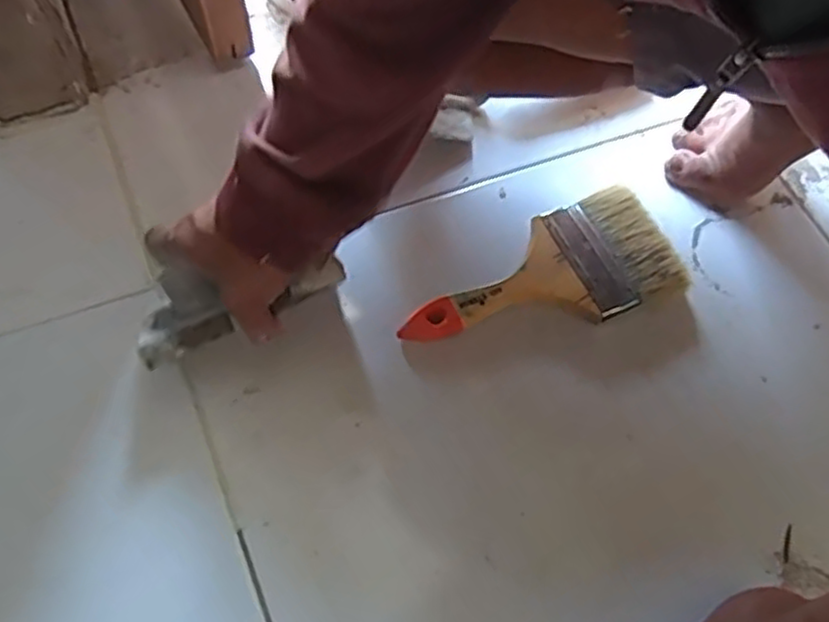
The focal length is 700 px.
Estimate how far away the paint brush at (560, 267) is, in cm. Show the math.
Opposite edges: (396, 336), (661, 230)
Actual size across the view ~ 21.5 cm
Apparent size = sqrt((661 - 396)**2 + (336 - 230)**2) = 285 px
Depth = focal length * actual size / apparent size = 700 * 21.5 / 285 = 52.8 cm
